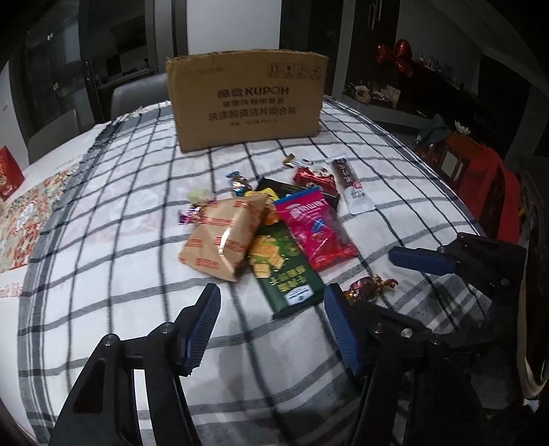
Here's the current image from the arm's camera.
Can you tell me which is farther away, the spot at pixel (217, 172) or the spot at pixel (235, 232)?
Answer:
The spot at pixel (217, 172).
Can you tell me which is farther away, the spot at pixel (297, 411) or the spot at pixel (249, 155)?
Answer:
The spot at pixel (249, 155).
Can you tell me which is farther away, the spot at pixel (153, 223) or the spot at pixel (393, 120)?
Answer:
The spot at pixel (393, 120).
